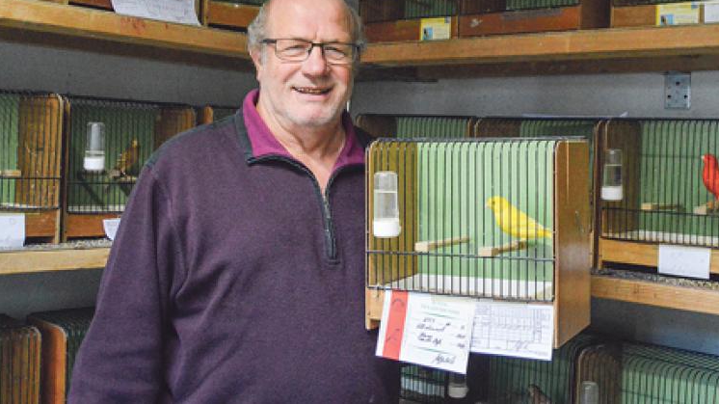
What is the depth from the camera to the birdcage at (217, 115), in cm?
218.9
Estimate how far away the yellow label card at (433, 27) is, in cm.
217.4
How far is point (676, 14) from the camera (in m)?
1.810
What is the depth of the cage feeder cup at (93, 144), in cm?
192.4
